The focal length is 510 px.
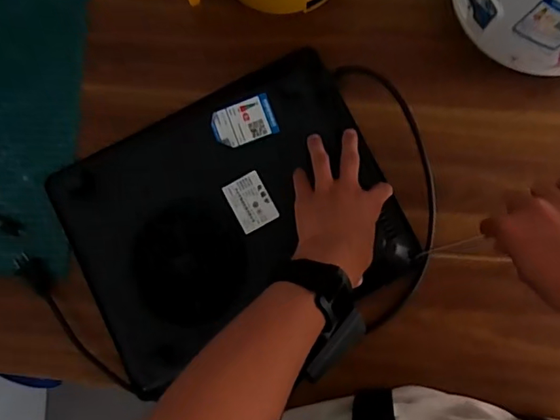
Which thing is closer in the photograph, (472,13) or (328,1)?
(472,13)

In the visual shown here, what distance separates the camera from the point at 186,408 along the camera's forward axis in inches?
11.51

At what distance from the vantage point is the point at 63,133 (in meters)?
0.598

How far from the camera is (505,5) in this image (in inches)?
18.59

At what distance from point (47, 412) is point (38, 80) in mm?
1040

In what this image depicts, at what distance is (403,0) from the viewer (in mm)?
574

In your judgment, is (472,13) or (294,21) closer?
(472,13)

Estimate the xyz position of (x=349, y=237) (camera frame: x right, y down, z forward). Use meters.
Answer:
(0.054, 0.021, 0.400)

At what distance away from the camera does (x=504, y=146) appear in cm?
57.5

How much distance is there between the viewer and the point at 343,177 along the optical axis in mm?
483

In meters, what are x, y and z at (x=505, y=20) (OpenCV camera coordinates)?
(0.213, -0.180, 0.485)

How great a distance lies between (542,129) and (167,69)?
0.434 meters

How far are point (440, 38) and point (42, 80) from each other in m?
0.472

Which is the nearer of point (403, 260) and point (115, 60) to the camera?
point (403, 260)

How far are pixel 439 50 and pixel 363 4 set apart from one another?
0.102m

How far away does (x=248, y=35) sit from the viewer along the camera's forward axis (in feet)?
1.988

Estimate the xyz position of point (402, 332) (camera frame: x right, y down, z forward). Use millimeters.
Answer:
(132, 132, 554)

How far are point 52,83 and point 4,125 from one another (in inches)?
3.02

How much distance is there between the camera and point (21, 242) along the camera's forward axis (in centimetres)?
57.1

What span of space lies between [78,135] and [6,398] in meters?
0.876

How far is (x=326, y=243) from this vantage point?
393 mm
